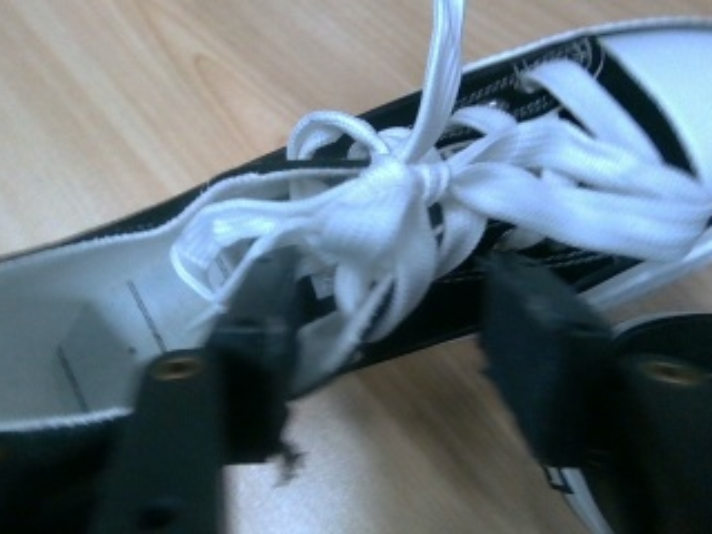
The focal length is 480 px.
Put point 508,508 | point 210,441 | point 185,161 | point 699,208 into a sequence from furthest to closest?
point 185,161
point 508,508
point 699,208
point 210,441

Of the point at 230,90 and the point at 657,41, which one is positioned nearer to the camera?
the point at 657,41

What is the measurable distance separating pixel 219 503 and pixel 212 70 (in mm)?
197

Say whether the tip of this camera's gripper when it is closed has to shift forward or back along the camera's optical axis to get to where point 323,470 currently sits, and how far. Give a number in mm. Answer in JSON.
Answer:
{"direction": "forward", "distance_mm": 40}

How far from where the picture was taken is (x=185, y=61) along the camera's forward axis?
8.23 inches

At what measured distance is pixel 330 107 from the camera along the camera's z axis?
19.5cm

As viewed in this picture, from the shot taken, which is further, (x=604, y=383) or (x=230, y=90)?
(x=230, y=90)

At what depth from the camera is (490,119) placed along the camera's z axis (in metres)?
0.122

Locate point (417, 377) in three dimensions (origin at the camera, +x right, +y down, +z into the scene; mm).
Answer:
(20, 36, 159)

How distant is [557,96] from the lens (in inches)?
5.43

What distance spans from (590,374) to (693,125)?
96mm

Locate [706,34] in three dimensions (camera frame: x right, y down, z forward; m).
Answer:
(0.102, -0.068, 0.143)

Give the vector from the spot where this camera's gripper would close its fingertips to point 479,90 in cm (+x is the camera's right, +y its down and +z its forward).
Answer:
(2.8, -5.7, 2.0)

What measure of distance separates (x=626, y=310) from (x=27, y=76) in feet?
0.868

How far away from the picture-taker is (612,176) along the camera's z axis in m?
0.106

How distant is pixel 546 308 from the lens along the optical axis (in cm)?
8.0

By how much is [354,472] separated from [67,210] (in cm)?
15.2

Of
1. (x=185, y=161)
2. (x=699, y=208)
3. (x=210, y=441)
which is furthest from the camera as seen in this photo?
(x=185, y=161)

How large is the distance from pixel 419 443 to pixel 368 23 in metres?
0.169

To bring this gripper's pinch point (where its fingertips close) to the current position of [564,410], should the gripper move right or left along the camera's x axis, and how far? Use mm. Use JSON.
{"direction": "right", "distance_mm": 27}

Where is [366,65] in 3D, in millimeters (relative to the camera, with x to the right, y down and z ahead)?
(4, -83, 200)

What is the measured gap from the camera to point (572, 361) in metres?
0.074

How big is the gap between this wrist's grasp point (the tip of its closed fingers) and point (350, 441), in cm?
6.4

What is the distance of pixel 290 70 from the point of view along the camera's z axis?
0.202 m

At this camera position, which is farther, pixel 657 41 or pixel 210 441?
pixel 657 41

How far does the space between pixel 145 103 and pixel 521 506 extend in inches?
8.20

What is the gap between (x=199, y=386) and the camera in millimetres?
67
